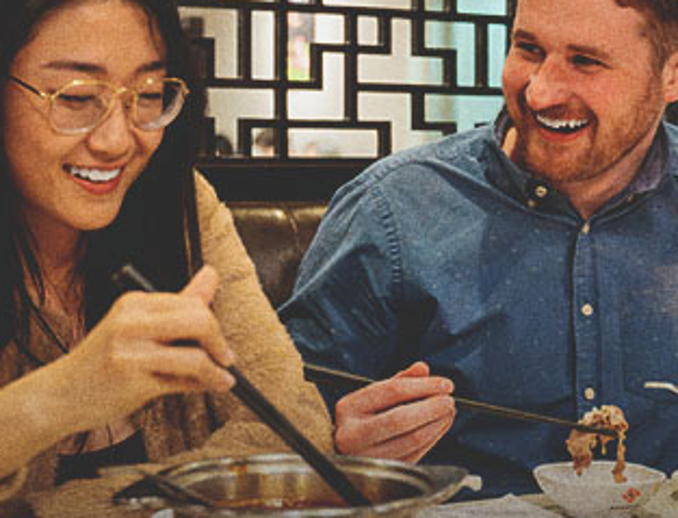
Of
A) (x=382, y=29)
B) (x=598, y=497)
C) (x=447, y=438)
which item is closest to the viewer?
(x=598, y=497)

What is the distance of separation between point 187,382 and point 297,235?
1.81 m

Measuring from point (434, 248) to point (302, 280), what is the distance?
0.82 ft

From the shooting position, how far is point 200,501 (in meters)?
1.17

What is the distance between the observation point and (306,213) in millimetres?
3074

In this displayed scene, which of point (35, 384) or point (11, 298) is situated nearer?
point (35, 384)

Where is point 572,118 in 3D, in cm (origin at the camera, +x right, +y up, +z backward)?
(38, 23, -232)

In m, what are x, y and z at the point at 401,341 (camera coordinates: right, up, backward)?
(0.11, -0.14, -2.40)

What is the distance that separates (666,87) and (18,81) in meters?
1.15

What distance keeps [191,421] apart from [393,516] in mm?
947

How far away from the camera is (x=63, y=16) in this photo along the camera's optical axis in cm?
180

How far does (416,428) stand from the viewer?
1754mm

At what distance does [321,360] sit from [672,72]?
781mm

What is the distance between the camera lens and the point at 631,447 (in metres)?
2.38

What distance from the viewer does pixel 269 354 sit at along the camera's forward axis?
6.73ft

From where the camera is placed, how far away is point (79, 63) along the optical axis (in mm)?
1781

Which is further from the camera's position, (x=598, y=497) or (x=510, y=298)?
(x=510, y=298)

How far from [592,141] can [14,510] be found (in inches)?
43.4

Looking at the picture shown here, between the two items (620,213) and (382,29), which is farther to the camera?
(382,29)

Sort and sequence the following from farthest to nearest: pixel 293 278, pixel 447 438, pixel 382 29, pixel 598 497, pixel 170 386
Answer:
1. pixel 382 29
2. pixel 293 278
3. pixel 447 438
4. pixel 598 497
5. pixel 170 386

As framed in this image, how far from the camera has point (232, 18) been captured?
11861 millimetres

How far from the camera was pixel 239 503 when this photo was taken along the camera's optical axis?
1.35 metres

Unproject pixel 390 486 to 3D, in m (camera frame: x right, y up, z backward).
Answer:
(0.05, -0.21, -1.32)
